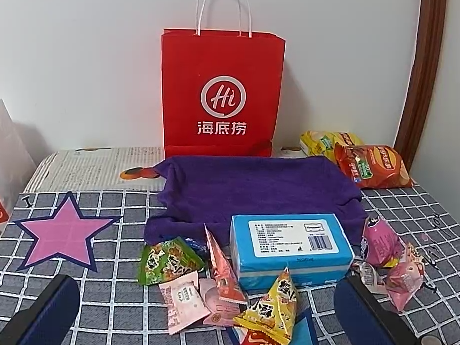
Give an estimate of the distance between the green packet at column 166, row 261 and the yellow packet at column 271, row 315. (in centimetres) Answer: 14.7 cm
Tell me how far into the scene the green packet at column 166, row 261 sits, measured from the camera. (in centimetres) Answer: 37.7 cm
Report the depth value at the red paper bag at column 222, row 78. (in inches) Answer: 20.8 in
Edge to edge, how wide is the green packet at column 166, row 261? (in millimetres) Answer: 49 mm
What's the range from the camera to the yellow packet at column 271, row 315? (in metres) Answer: 0.305 m
